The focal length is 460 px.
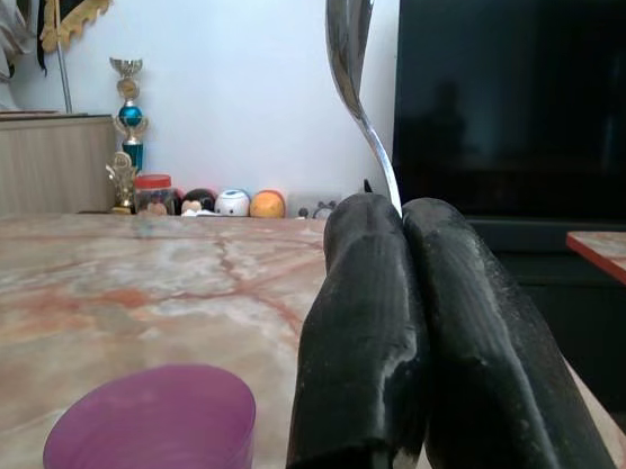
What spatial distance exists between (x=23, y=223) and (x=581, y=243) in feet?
3.170

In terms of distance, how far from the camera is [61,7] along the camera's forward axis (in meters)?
1.344

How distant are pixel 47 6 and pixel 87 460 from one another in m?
1.550

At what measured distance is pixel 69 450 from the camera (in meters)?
0.173

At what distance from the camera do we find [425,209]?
3.39 inches

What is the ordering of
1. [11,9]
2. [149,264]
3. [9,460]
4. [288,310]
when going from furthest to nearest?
[11,9] > [149,264] > [288,310] > [9,460]

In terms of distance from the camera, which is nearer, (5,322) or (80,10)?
(5,322)

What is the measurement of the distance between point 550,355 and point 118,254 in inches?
25.32

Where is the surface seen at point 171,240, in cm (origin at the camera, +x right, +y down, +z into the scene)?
(-21.8, 0.9, 70.7)

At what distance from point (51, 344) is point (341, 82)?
1.313 feet

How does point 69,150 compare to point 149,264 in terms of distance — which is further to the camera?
point 69,150

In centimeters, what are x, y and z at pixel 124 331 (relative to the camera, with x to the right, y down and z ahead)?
(-17.3, 8.9, 42.2)

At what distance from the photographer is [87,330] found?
0.425 meters

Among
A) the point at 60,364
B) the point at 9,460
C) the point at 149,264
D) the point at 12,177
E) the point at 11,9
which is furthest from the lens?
the point at 11,9

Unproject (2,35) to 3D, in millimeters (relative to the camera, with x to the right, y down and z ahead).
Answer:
(-900, -580, 1330)

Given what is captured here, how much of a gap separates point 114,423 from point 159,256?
18.03 inches

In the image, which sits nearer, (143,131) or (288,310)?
(288,310)

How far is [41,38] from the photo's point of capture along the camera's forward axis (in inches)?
54.16

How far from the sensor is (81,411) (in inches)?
7.50

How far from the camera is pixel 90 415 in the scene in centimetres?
18.9

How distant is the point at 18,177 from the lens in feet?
3.416

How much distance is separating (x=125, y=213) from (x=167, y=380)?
1277 millimetres

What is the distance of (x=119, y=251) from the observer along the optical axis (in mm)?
651
